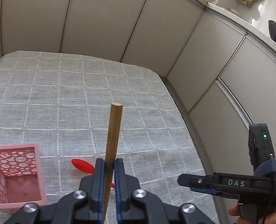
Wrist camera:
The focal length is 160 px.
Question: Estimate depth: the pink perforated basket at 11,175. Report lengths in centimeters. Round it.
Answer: 18

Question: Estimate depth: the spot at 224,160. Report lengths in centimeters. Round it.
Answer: 78

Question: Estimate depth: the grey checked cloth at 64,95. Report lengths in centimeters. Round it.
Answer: 37

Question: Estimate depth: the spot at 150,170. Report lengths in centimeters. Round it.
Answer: 33

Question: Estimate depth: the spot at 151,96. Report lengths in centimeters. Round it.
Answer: 52

